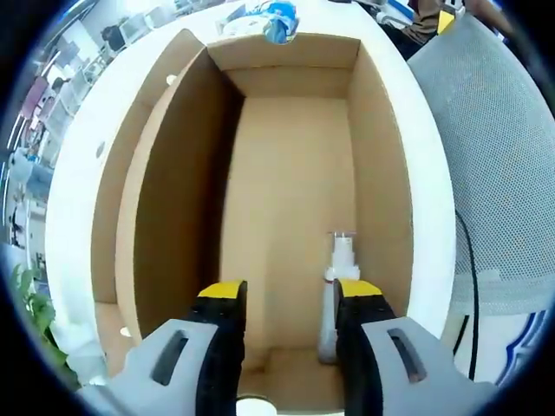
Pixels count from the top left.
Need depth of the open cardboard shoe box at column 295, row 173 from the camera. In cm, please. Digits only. 17.5
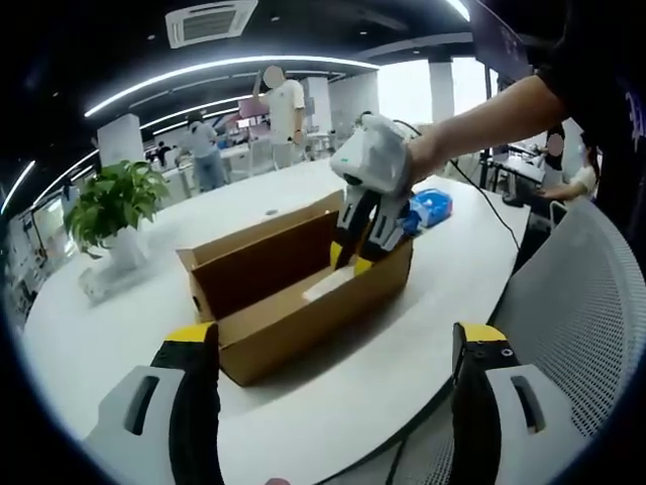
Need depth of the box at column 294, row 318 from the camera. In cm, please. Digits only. 19.6
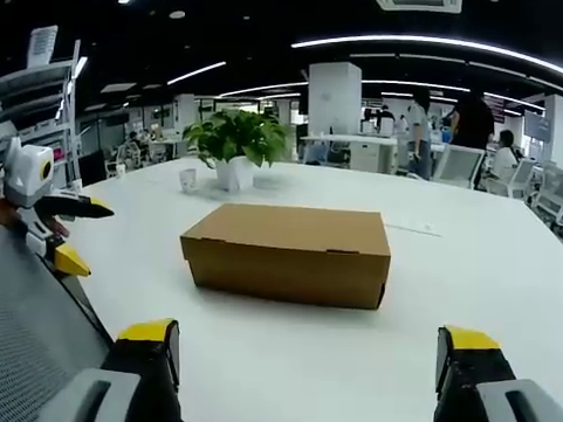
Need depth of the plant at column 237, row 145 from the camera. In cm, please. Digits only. 81.7
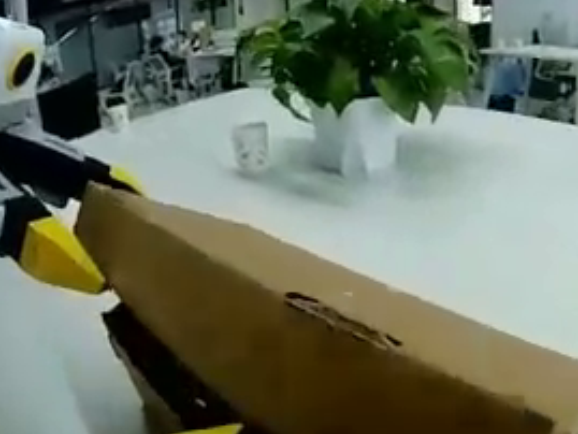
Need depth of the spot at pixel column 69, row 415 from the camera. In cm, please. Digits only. 33.4
